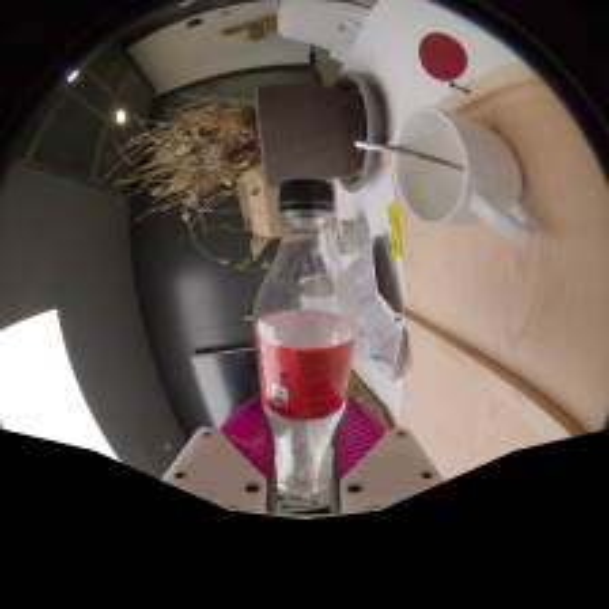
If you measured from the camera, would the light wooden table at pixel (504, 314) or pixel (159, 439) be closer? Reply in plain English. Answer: In this photo, of the light wooden table at pixel (504, 314) and pixel (159, 439), the one closer to the camera is the light wooden table at pixel (504, 314).
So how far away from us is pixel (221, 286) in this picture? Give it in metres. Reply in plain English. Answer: The estimated depth of pixel (221, 286) from the camera is 2.384 metres.
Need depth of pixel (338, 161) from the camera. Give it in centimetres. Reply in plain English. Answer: From where the picture was taken, pixel (338, 161) is about 34.5 centimetres away.
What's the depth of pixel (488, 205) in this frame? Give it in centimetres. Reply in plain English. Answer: Pixel (488, 205) appears at a camera distance of 9.3 centimetres.
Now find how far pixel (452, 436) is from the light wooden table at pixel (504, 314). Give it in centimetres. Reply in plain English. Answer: The segment joining the light wooden table at pixel (504, 314) and pixel (452, 436) has a length of 19.6 centimetres.
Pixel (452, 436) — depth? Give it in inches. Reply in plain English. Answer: Pixel (452, 436) has a depth from the camera of 9.6 inches.
